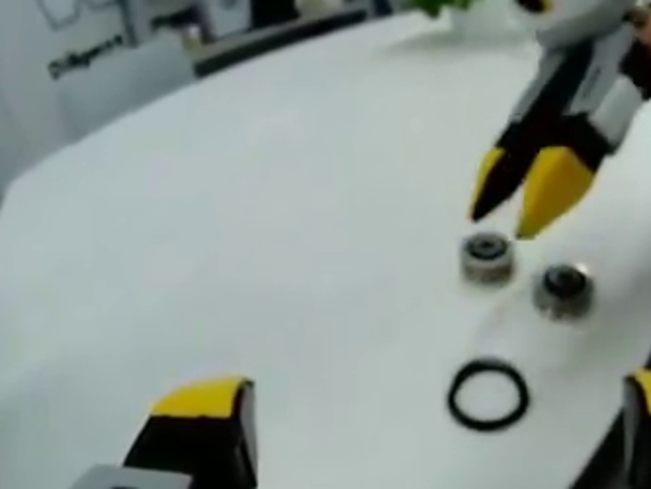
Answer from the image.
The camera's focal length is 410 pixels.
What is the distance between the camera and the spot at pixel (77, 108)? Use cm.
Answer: 107.2 cm from the camera.
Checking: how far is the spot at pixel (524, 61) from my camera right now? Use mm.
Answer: It's 673 mm away.
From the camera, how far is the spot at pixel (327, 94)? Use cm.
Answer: The camera is 71.6 cm from the spot at pixel (327, 94).
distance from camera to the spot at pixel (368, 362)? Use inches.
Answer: Depth: 10.4 in.
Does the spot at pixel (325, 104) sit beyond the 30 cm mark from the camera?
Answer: Yes.
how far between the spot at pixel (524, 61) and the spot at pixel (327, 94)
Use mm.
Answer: The distance is about 388 mm.
